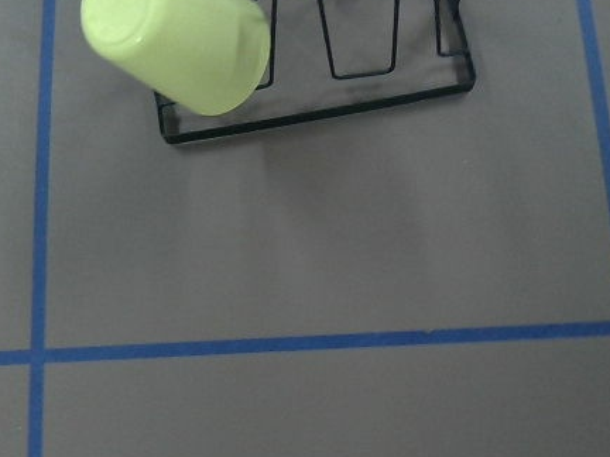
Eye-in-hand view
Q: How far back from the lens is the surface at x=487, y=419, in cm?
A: about 42.2 cm
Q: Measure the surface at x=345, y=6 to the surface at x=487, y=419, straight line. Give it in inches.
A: about 12.3 in
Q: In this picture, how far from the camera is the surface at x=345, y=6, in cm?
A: about 49.7 cm
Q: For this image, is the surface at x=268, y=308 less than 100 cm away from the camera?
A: yes
